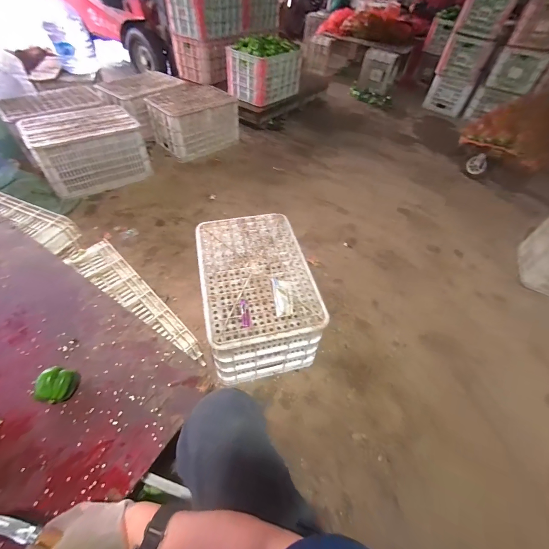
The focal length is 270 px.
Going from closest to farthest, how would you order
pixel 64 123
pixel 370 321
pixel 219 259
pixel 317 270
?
1. pixel 219 259
2. pixel 370 321
3. pixel 317 270
4. pixel 64 123

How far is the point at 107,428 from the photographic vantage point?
511 millimetres

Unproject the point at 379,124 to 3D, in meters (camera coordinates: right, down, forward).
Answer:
(0.803, -1.148, 2.067)

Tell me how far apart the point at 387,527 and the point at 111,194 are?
175.9 cm

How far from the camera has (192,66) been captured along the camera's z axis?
1974 mm

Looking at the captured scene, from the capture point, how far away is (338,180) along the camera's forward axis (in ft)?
5.482

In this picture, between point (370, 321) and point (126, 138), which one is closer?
point (370, 321)

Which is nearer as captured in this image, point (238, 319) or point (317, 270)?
point (238, 319)

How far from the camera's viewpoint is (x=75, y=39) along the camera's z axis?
5.429ft

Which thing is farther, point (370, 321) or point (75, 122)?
point (75, 122)

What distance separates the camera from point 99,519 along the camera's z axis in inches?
14.30

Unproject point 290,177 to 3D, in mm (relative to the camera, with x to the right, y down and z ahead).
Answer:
(93, -580, 1614)

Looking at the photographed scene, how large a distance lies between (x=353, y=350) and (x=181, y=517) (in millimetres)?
764

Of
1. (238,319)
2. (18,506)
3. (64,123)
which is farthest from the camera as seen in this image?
(64,123)

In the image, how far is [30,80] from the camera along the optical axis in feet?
5.555

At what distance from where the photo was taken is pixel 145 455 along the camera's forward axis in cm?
48.6

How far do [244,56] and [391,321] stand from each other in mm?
1790

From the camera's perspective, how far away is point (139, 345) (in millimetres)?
615

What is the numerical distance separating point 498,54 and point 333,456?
9.210ft

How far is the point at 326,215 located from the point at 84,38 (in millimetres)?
1943

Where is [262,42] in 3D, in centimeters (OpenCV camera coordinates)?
(-7.8, -148.4, 173.2)

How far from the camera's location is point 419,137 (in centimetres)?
198.4

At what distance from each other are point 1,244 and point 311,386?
3.310 ft
